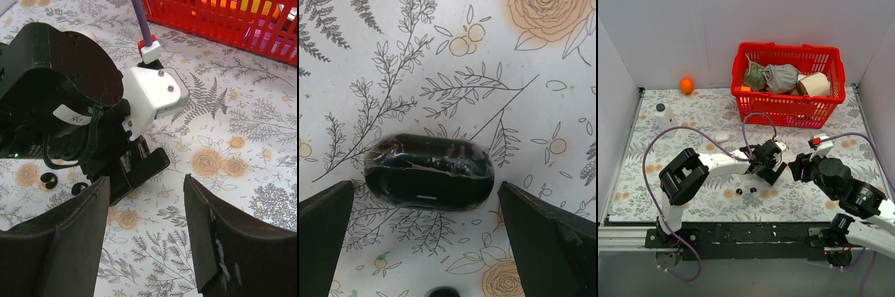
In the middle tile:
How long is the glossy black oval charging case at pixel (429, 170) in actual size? 6.5cm.
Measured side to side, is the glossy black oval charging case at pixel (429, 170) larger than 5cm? No.
